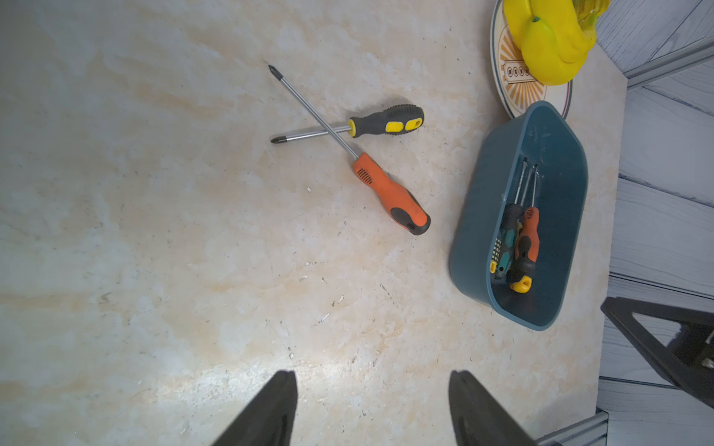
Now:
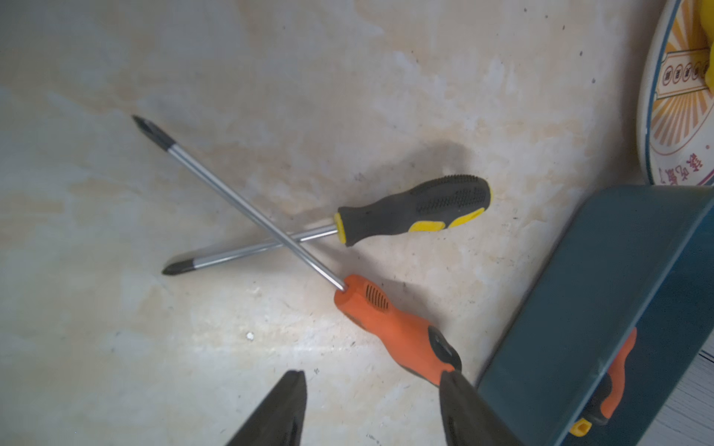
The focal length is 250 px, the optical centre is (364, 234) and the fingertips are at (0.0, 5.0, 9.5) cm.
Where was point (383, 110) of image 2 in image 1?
[365, 77]
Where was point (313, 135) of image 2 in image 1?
[334, 85]
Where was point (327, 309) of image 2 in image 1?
[348, 180]
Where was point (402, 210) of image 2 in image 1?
[381, 116]
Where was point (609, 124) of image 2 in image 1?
[486, 96]
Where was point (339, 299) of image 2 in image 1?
[355, 163]
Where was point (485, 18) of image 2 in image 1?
[405, 41]
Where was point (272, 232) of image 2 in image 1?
[322, 123]
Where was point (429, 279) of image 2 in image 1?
[402, 173]
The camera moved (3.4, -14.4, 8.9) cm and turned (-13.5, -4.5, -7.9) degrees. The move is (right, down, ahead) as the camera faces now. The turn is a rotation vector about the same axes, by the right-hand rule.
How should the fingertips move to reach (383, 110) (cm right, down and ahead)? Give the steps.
Match in image 1: (365, 77)
Lens distortion: small, but non-square pixels can throw off triangulation
Estimated depth ≈ 12.0 cm
Right of the camera ≈ 0.9 cm
Down from the camera ≈ -5.5 cm
Offset = (right, down, depth) - fingertips = (0.9, -5.5, 12.0) - (0.0, 5.0, 9.5) = (0.9, -10.5, 2.5) cm
Would the fingertips close on that exact spot? no
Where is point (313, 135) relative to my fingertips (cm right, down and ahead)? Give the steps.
Match in image 1: (334, 85)
Lens distortion: small, but non-square pixels can throw off triangulation
Estimated depth ≈ 11.1 cm
Right of the camera ≈ -2.3 cm
Down from the camera ≈ -4.1 cm
Offset = (right, down, depth) - fingertips = (-2.3, -4.1, 11.1) - (0.0, 5.0, 9.5) = (-2.3, -9.1, 1.6) cm
Would the fingertips close on that exact spot? no
